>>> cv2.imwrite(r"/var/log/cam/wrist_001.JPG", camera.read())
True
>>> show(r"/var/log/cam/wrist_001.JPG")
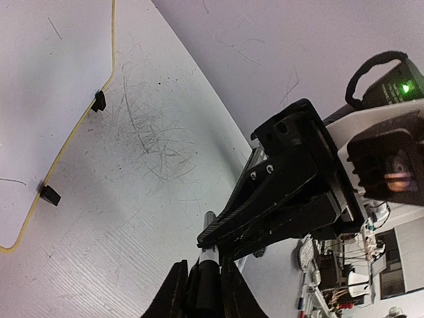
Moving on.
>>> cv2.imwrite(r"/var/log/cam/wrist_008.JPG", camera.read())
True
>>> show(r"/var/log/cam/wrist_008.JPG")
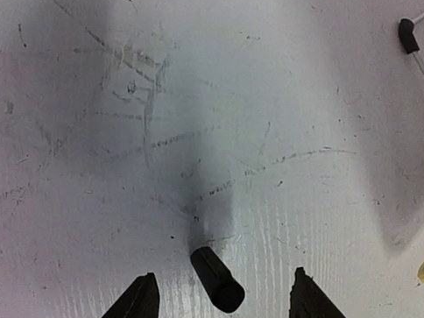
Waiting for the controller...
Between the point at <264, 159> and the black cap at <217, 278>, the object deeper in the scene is the point at <264, 159>.
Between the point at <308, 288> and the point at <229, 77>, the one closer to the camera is the point at <308, 288>.
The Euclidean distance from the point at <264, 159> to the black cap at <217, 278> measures 6.5 cm.
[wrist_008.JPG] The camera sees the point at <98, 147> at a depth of 12.6 cm.
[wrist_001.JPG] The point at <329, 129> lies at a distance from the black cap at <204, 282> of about 12.2 cm.
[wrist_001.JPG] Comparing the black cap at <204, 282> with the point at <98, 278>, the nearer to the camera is the black cap at <204, 282>.
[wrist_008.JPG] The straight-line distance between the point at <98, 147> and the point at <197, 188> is 4.8 cm.
